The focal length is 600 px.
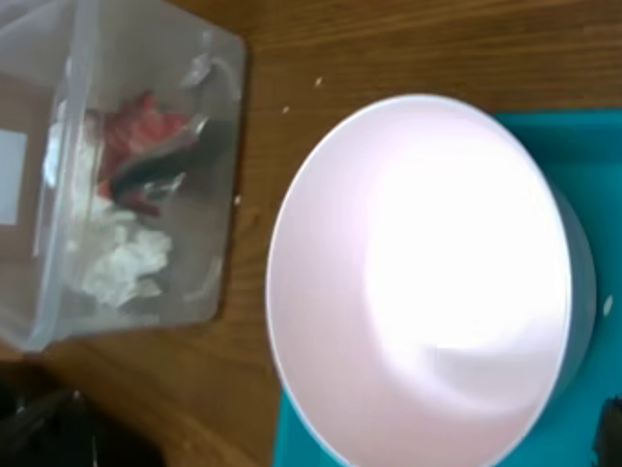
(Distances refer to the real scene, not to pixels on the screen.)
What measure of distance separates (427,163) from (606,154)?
5.9 cm

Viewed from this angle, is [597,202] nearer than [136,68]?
Yes

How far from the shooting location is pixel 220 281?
1.109 ft

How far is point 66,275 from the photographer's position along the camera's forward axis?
0.268 m

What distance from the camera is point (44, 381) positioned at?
49.0cm

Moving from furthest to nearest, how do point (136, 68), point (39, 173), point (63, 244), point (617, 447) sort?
1. point (39, 173)
2. point (136, 68)
3. point (63, 244)
4. point (617, 447)

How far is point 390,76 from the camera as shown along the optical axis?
260 millimetres

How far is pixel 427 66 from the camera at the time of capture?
0.805ft

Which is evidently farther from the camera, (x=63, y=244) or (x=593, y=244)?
(x=63, y=244)

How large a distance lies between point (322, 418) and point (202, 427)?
0.520ft

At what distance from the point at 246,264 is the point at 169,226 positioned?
0.149 ft

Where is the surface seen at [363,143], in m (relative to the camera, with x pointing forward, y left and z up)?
(0.208, -0.019, 0.032)

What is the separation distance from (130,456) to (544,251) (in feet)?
0.906

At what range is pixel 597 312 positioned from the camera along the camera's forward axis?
18.4 cm

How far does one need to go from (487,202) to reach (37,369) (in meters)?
0.439

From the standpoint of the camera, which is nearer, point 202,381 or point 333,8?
point 333,8

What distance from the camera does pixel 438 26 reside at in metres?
0.243

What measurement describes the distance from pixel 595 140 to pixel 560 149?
1.3 centimetres

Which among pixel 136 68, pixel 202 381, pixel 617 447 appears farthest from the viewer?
pixel 202 381

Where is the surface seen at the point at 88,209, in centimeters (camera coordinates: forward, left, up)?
(27.4, 10.0, 1.1)

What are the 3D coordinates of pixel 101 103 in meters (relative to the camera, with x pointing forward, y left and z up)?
(0.283, 0.098, 0.061)

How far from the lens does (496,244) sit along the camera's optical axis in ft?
0.676

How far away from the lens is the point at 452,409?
205mm
